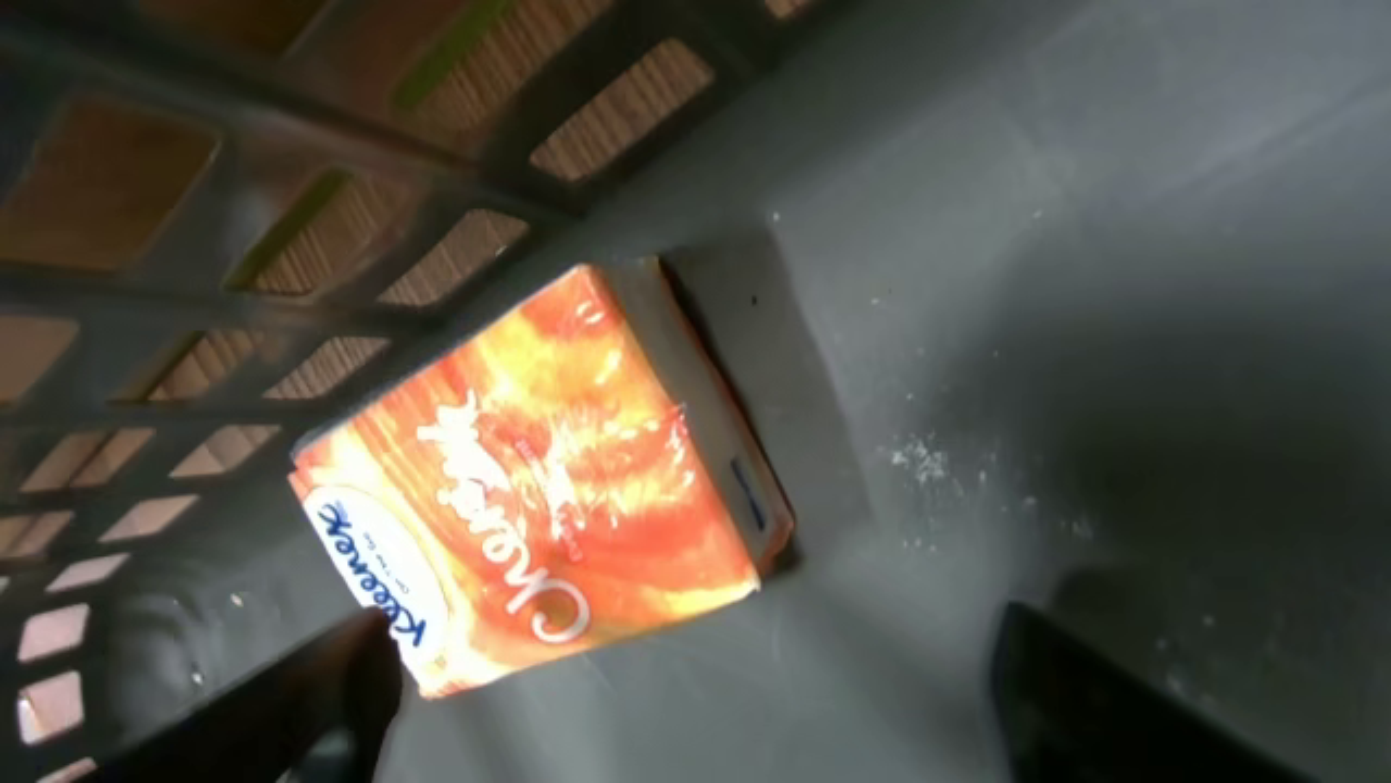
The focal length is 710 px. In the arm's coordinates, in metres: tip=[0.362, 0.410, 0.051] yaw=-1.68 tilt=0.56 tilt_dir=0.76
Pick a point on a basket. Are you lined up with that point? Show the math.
Basket: pixel (1131, 259)
Going straight down, the gripper lands at: (765, 573)
Gap right in the picture ≈ 0.052 m
Gap up in the picture ≈ 0.052 m
Picture right, in the arm's axes = (cos(yaw), sin(yaw)) = (cos(-1.68), sin(-1.68)) = (-0.109, -0.994)
Picture up, in the arm's axes = (-sin(yaw), cos(yaw)) = (0.994, -0.109)
Move = gap right * picture right + gap up * picture up = 0.052 * (-0.109, -0.994) + 0.052 * (0.994, -0.109) = (0.046, -0.057) m
Goal = tip + move = (0.362, 0.410) + (0.046, -0.057) = (0.408, 0.353) m
Length of the move = sqrt(0.046^2 + (-0.057)^2) = 0.073 m
Lined up (within 0.02 m)? 0.073 >= 0.02, so no
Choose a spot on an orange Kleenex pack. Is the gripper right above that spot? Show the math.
Orange Kleenex pack: pixel (535, 479)
Going straight down, the gripper lands at: (765, 573)
Gap right in the picture ≈ -0.021 m
Gap up in the picture ≈ 0.022 m
Picture right, in the arm's axes = (cos(yaw), sin(yaw)) = (cos(-1.68), sin(-1.68)) = (-0.109, -0.994)
Picture up, in the arm's axes = (-sin(yaw), cos(yaw)) = (0.994, -0.109)
Move = gap right * picture right + gap up * picture up = -0.021 * (-0.109, -0.994) + 0.022 * (0.994, -0.109) = (0.024, 0.018) m
Goal = tip + move = (0.362, 0.410) + (0.024, 0.018) = (0.386, 0.428) m
Length of the move = sqrt(0.024^2 + 0.018^2) = 0.030 m
Lined up (within 0.02 m)? 0.030 >= 0.02, so no
